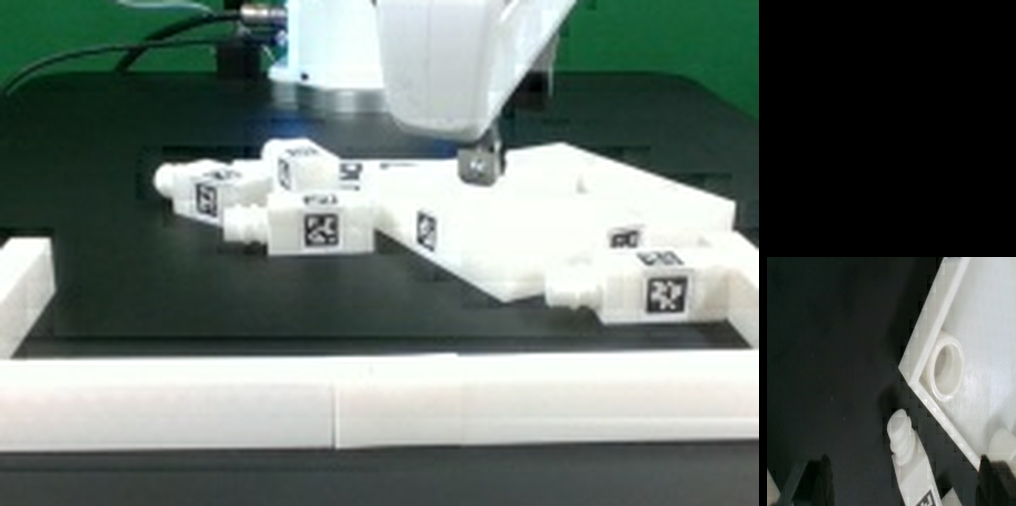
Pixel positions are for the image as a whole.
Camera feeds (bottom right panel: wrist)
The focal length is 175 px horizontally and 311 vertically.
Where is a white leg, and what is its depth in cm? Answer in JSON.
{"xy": [907, 457], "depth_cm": 16.1}
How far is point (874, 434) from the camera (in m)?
0.175
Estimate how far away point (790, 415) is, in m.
0.153
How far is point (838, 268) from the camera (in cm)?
14.3
